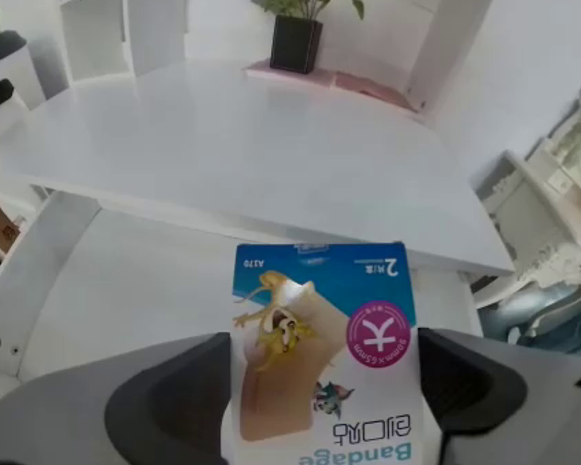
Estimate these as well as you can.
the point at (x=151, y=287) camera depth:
23.8 cm.
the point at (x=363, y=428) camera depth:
6.6 cm.
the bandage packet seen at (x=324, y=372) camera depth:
7.9 cm.
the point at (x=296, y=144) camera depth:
23.5 cm.
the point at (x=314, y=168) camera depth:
21.1 cm.
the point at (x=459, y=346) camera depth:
5.4 cm.
